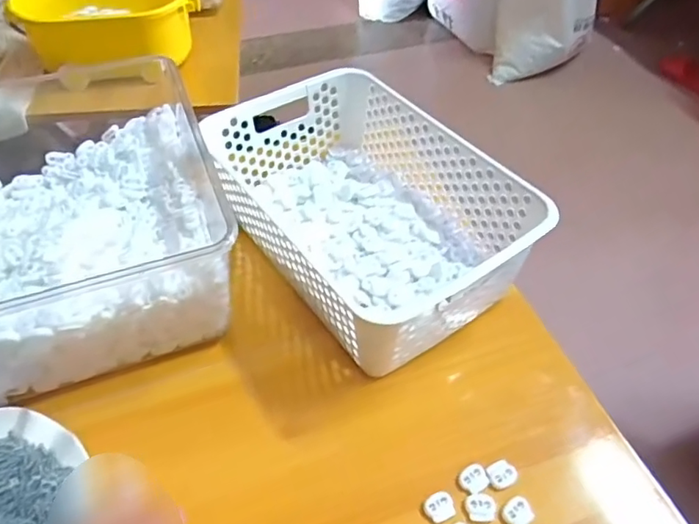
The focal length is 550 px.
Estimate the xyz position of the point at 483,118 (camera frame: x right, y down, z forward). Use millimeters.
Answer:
(496, -532, 2051)

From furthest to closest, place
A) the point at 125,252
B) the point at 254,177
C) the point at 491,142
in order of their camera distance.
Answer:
1. the point at 491,142
2. the point at 254,177
3. the point at 125,252

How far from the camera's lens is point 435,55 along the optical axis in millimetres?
2019

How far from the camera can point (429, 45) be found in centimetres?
201.7

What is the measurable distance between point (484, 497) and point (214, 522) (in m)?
0.203

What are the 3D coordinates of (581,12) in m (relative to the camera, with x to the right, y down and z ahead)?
(0.671, -0.722, 1.604)

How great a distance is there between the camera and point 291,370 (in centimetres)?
49.3

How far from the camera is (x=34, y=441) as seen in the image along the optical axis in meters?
0.431

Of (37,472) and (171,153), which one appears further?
(171,153)

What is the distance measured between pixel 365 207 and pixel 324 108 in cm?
13.5

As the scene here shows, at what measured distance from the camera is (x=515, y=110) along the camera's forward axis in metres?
1.993

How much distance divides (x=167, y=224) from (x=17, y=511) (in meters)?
0.255

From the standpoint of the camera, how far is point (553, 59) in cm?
171.1

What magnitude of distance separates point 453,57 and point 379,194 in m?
1.563

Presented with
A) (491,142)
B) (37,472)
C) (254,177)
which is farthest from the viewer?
(491,142)

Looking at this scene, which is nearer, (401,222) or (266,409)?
(266,409)

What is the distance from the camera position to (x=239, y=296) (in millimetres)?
550

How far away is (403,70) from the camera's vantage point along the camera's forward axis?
2148 millimetres

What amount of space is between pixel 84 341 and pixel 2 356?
5.5cm

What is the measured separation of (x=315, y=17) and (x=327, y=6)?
0.222ft

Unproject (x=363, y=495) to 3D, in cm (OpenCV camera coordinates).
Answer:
(1.2, 18.9, 44.8)

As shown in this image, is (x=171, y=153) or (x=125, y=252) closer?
(x=125, y=252)

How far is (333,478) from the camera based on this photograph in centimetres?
45.0
